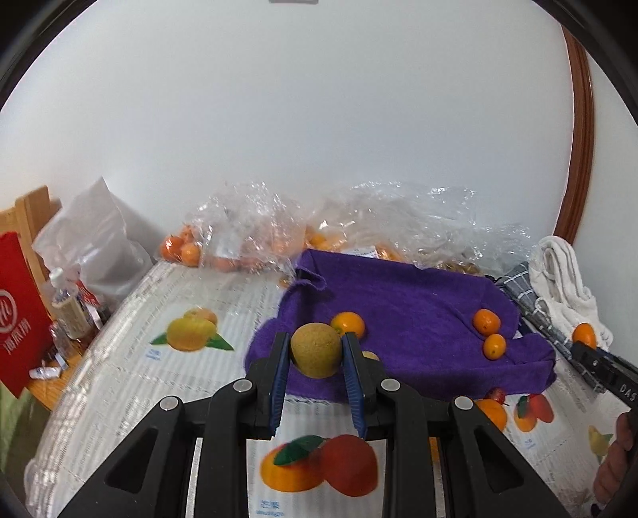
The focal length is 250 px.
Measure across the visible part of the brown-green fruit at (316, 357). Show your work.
Physical size ≈ 2.7 cm
Edge pixels: (316, 322), (316, 379)
Size in pixels = 379 - 322 = 57 px
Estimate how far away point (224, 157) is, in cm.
37.6
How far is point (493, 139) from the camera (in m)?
0.35
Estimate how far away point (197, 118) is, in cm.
33.4
